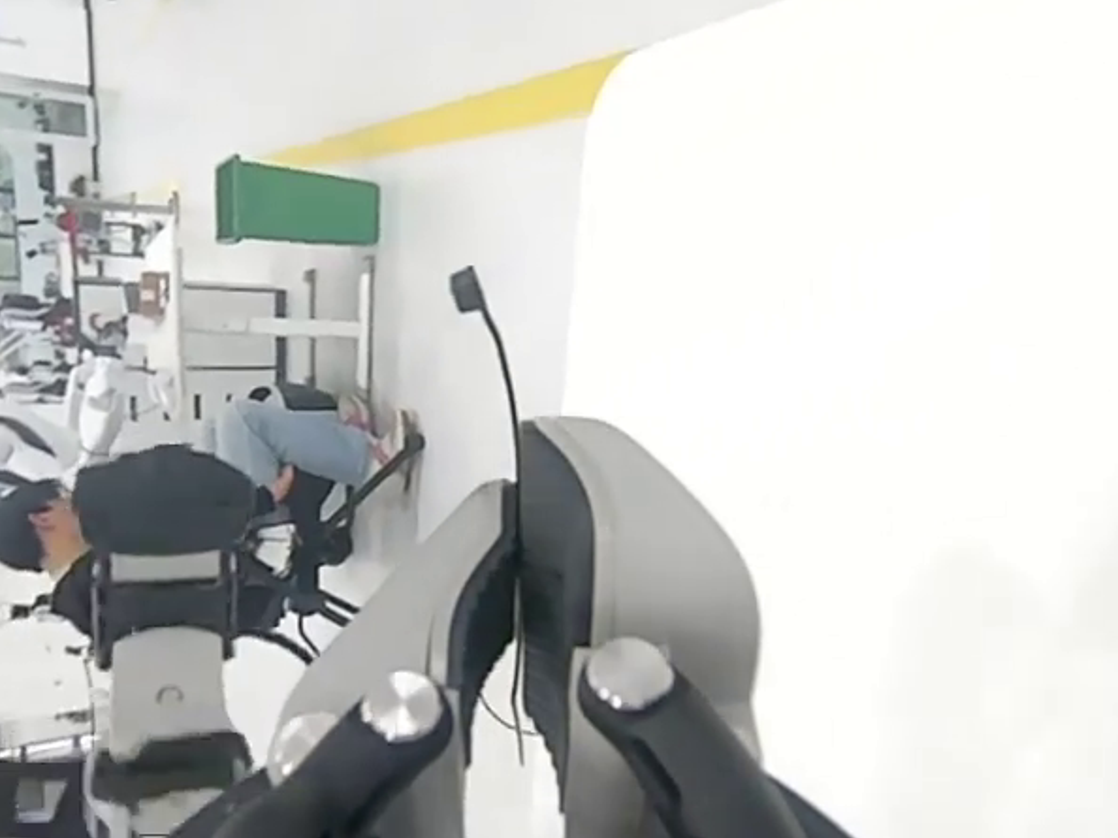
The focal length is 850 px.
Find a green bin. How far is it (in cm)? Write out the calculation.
Location: (260, 202)
Endpoints: (215, 199), (377, 203)
Apparent size = √((377 - 215)² + (203 - 199)²) = 162 px
Real size ≈ 46.3 cm
Distance = focal length · real size / apparent size = 850 · 46.3 / 162 = 242.9 cm
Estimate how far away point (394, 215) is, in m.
2.559
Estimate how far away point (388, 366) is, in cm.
264.8
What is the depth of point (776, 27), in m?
0.378
